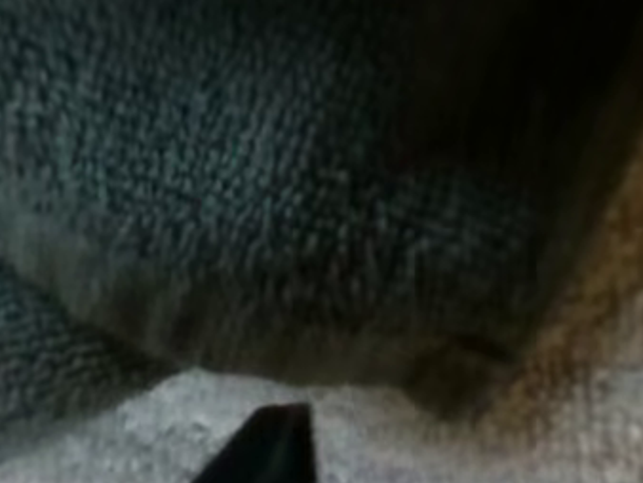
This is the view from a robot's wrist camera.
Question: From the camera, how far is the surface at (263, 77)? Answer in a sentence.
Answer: The distance from the camera to the surface at (263, 77) is 0.140 metres.

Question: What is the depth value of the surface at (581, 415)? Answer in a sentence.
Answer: The surface at (581, 415) lies at roughly 0.178 metres from the camera.

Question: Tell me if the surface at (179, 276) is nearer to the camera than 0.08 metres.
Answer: Nope.

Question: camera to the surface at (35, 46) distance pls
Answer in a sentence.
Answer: The surface at (35, 46) lies at roughly 0.141 metres from the camera.

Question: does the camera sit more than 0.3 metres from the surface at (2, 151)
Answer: Nope.

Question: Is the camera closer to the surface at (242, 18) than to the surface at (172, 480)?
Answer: Yep.

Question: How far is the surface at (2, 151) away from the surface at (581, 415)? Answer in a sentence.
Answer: The surface at (2, 151) and the surface at (581, 415) are 0.093 metres apart.

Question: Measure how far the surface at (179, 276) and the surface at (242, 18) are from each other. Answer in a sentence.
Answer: A string stretched from the surface at (179, 276) to the surface at (242, 18) would measure 0.033 metres.

